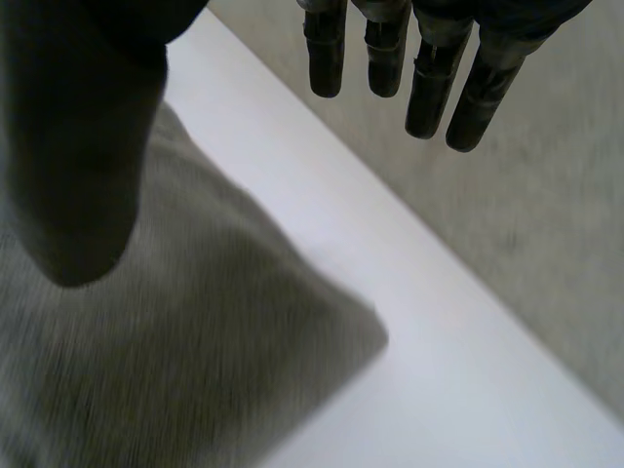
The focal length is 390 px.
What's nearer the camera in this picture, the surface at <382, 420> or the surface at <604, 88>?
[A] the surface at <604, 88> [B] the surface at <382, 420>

[B] the surface at <382, 420>

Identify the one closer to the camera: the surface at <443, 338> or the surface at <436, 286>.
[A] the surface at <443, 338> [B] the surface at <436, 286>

[A] the surface at <443, 338>

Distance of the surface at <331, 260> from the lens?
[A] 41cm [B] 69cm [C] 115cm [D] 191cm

[A] 41cm

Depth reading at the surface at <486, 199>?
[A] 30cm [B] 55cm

[B] 55cm

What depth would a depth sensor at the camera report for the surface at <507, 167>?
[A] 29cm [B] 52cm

[B] 52cm

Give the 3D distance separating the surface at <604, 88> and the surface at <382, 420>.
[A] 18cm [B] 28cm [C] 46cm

[C] 46cm

